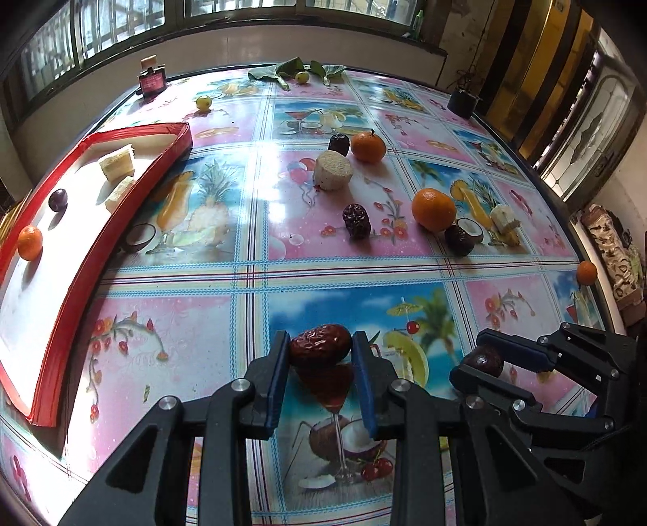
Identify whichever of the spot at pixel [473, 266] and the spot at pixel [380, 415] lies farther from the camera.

spot at pixel [473, 266]

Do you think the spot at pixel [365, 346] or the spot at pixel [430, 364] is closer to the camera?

spot at pixel [365, 346]

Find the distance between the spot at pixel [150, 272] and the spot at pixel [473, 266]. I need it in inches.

9.5

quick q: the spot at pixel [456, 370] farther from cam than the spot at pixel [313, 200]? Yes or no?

No

